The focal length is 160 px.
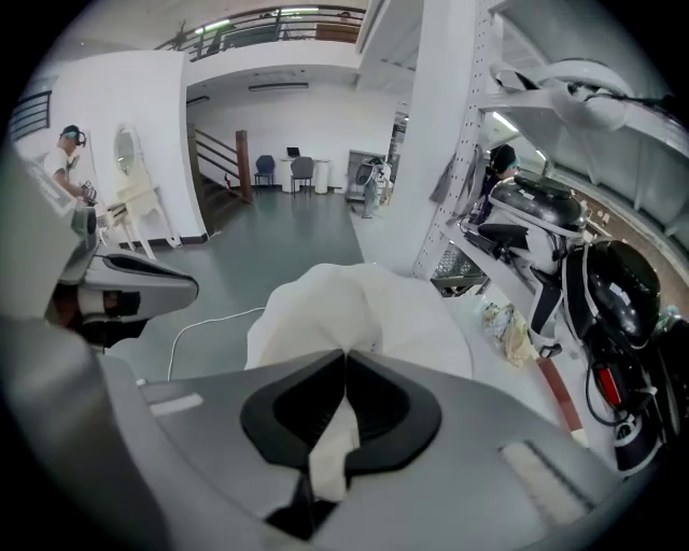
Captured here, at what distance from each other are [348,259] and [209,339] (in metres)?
1.27

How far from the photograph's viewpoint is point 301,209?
2.46 meters

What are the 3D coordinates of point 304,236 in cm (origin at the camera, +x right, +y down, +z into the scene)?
(-51.3, -40.4, 179.7)

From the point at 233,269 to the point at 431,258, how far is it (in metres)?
1.47

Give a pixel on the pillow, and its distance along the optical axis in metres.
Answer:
(354, 306), 0.666 metres

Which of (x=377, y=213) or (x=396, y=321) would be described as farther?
(x=377, y=213)

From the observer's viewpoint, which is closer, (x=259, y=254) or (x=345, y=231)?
(x=259, y=254)

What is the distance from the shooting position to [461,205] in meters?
0.45

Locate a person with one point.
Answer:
(70,150)

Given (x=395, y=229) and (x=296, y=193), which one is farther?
(x=296, y=193)

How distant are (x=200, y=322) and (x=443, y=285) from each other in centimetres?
151.9

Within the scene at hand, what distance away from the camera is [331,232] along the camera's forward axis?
1.94 meters

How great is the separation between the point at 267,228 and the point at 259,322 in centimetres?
150.7

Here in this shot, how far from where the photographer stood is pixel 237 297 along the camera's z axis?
1.02m

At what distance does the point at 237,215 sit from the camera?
2.04 meters

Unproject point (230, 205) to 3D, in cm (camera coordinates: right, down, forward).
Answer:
(-180.4, -101.8, 207.0)

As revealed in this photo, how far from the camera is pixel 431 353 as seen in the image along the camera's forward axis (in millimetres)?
405

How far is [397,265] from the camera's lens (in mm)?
715

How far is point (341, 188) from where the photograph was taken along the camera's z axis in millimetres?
3502
